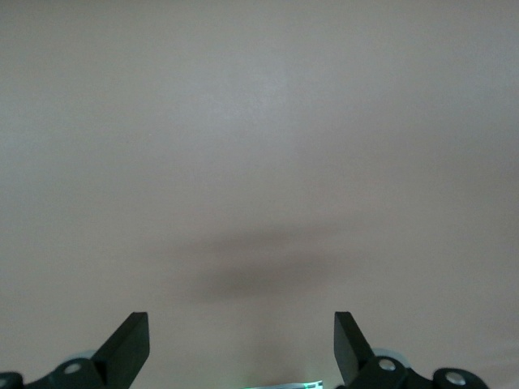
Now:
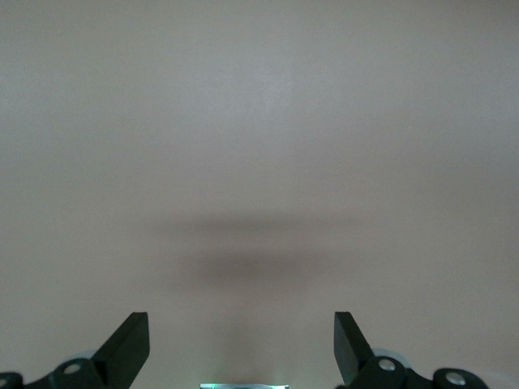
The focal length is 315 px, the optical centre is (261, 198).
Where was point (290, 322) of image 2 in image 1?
[315, 317]
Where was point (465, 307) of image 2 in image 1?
[489, 279]
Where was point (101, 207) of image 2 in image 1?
[114, 225]
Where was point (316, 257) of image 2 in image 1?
[332, 247]
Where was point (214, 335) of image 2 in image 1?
[240, 339]
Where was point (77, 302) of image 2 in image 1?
[101, 322]
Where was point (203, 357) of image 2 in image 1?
[232, 363]
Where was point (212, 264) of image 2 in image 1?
[230, 267]
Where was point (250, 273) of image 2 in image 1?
[269, 272]
